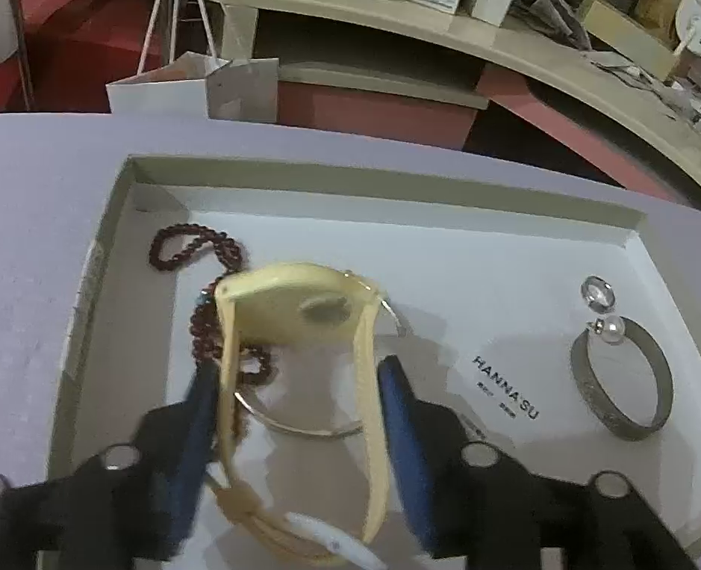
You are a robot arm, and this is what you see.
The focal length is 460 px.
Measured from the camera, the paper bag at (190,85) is 41.2 cm away.
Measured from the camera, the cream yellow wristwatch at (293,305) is 13.2 cm away.
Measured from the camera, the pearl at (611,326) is 21.2 cm away.
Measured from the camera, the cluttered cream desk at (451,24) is 53.7 cm away.
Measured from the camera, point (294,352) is 16.3 cm away.
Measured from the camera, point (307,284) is 12.7 cm away.
